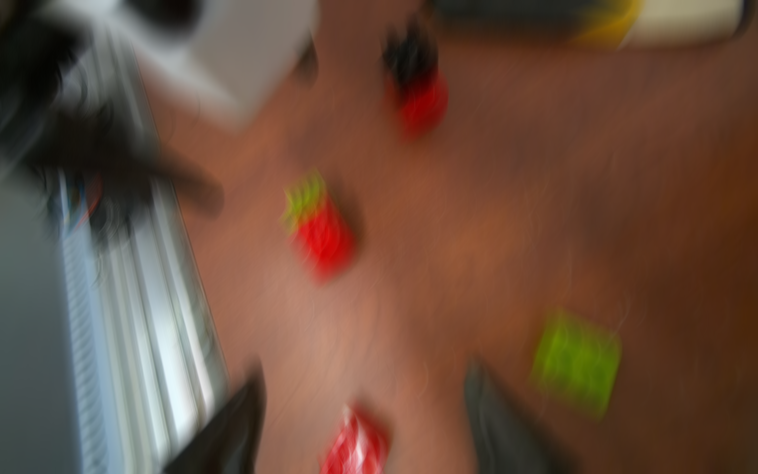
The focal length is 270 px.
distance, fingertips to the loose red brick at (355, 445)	98 millimetres
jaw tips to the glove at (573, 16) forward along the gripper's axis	194 millimetres
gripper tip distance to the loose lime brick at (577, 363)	129 millimetres
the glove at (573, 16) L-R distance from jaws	right 160 millimetres
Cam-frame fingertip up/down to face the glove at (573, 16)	up
